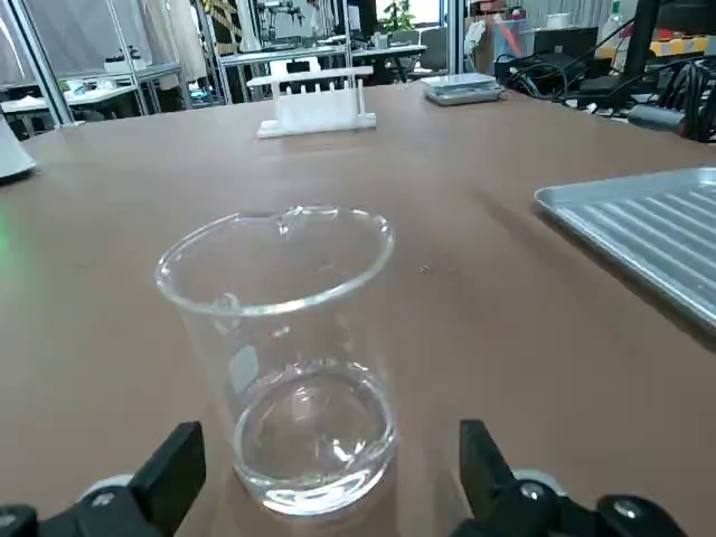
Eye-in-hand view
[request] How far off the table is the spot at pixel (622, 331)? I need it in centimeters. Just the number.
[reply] 0.0
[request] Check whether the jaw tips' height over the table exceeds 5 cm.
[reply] nope
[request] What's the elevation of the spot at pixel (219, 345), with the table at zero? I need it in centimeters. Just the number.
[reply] 5.6
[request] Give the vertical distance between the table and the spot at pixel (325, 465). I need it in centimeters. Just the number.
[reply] 0.0
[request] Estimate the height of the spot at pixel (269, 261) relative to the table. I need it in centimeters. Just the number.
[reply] 8.0
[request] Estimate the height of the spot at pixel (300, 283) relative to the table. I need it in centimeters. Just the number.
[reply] 6.8
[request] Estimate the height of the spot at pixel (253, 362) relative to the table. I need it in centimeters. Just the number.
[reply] 4.3
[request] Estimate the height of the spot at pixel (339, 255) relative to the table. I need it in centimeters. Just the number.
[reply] 7.4
